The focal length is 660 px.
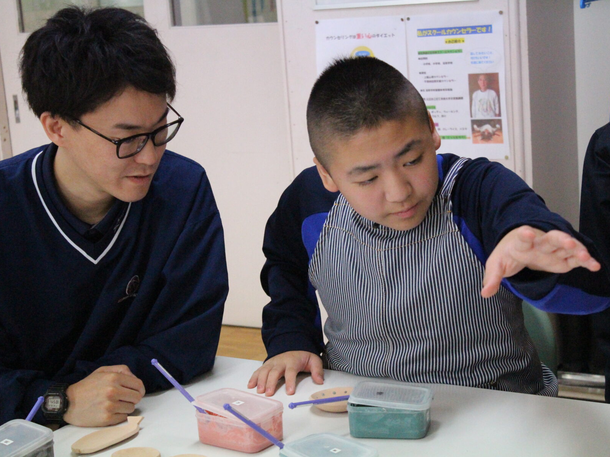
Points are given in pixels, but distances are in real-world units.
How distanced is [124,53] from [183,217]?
37 cm

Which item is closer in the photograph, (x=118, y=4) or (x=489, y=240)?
(x=489, y=240)

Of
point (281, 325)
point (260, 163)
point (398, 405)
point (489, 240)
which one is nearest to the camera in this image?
point (398, 405)

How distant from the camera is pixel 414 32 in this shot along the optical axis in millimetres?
2614

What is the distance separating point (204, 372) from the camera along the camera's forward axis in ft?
4.49

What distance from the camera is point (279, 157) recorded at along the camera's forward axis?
3.28m

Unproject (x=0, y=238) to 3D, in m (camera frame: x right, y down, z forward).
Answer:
(-0.61, 0.02, 1.31)

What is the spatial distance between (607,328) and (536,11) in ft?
4.89

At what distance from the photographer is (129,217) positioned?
142 centimetres

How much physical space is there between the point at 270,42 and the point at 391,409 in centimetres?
250

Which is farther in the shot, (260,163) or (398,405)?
(260,163)

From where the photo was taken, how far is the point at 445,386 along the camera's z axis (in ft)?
3.91

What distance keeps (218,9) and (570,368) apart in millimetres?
2315

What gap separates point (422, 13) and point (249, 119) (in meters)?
1.06

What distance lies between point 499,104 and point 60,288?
6.04ft

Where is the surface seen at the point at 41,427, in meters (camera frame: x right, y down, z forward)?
(-0.41, 0.31, 1.00)

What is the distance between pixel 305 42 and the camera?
2.78 metres

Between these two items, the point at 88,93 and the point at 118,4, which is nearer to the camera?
the point at 88,93

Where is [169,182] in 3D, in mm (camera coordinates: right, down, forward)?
(-308, -105, 1489)

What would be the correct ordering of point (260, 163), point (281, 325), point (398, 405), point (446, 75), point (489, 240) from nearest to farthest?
point (398, 405), point (489, 240), point (281, 325), point (446, 75), point (260, 163)

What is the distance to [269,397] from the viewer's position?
3.98 feet

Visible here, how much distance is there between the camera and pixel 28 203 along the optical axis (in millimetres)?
1339

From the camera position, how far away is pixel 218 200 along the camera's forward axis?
3.43 meters
